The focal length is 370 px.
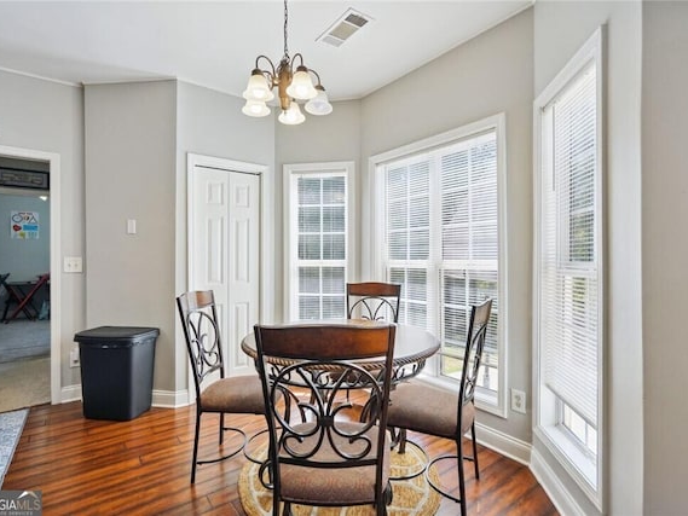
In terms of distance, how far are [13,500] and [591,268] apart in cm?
289

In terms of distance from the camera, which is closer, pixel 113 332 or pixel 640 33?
pixel 640 33

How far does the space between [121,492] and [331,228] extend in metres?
2.43

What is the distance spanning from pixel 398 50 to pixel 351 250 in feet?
5.43

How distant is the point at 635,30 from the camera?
1.16m

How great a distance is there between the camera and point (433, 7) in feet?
7.26

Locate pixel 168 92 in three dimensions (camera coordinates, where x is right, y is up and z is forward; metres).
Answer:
(-1.46, 1.38, 3.14)

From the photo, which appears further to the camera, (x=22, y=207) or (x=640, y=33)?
(x=22, y=207)

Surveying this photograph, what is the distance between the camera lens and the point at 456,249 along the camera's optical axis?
2.69 meters

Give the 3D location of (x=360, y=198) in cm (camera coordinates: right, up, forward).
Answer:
(16, 54, 341)

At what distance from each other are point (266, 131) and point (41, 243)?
697 centimetres

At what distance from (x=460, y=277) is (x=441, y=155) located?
3.03 ft

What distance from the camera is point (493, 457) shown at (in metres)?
2.22

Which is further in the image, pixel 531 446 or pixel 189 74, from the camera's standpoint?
pixel 189 74

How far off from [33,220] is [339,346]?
9104 mm

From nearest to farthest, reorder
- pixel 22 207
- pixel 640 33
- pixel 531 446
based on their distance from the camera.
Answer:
pixel 640 33 → pixel 531 446 → pixel 22 207

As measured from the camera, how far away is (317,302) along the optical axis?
11.8 ft

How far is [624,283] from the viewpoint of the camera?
4.06 ft

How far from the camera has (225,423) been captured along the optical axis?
276cm

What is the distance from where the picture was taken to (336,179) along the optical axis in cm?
356

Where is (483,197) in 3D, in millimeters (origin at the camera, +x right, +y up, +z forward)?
(943, 409, 2495)

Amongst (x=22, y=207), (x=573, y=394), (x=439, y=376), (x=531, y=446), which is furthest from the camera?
(x=22, y=207)

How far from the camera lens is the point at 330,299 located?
3564 millimetres
